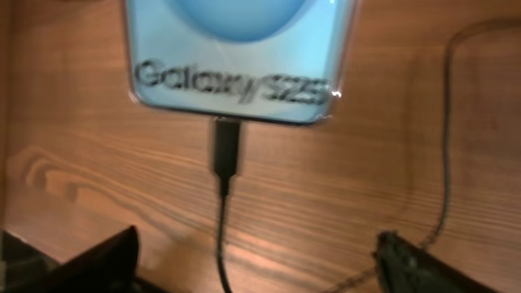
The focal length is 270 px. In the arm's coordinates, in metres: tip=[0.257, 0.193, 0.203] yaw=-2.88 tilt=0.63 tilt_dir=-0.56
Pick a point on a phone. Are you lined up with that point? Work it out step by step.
Phone: pixel (234, 58)
Going straight down, the gripper lands at: (346, 181)
Error right in the image ≈ -0.002 m
Error up in the image ≈ 0.064 m
Image right, in the arm's axes = (cos(yaw), sin(yaw)) = (cos(-2.88), sin(-2.88)) = (-0.966, -0.259)
Image up, in the arm's axes = (-sin(yaw), cos(yaw)) = (0.259, -0.966)
Move = error right × image right + error up × image up = -0.002 × (-0.966, -0.259) + 0.064 × (0.259, -0.966) = (0.019, -0.061) m
New position = tip + move = (0.257, 0.193) + (0.019, -0.061) = (0.276, 0.132) m
Length of the move = √(0.019² + (-0.061)²) = 0.064 m
Lined up (within 0.02 m)? 0.064 ≥ 0.02, so no
